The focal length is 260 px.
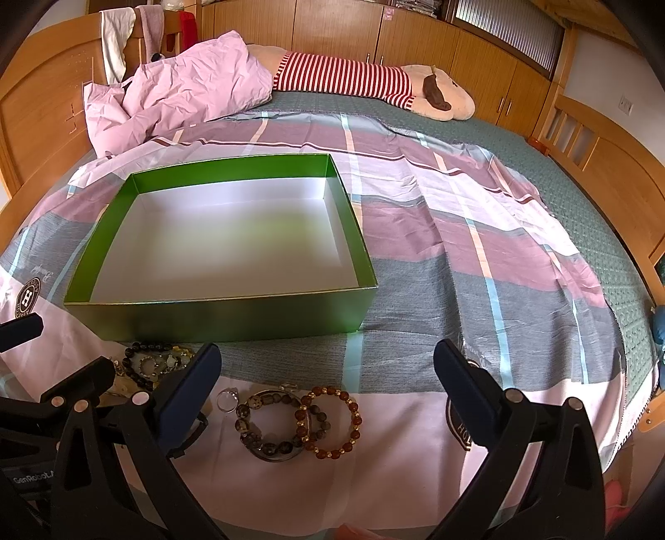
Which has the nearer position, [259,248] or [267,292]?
[267,292]

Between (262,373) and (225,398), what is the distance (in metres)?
0.039

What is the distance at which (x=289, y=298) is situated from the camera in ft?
0.549

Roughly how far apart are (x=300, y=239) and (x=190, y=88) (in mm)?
553

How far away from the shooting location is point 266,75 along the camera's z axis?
55.9cm

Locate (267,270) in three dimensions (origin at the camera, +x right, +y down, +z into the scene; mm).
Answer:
(-65, 0, 263)

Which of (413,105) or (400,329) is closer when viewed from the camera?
(400,329)

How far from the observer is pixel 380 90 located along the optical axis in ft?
2.553

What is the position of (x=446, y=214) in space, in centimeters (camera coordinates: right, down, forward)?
(18.3, -8.8, 36.3)

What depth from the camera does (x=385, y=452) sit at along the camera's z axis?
163 mm

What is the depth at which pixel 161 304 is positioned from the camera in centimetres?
14.9

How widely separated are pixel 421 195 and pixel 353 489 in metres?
0.376

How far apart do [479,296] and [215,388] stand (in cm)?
29.7

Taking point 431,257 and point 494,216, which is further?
point 494,216

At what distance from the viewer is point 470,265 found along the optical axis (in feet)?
0.988

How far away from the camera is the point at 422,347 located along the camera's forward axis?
0.736 ft

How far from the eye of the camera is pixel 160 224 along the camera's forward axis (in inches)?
11.36
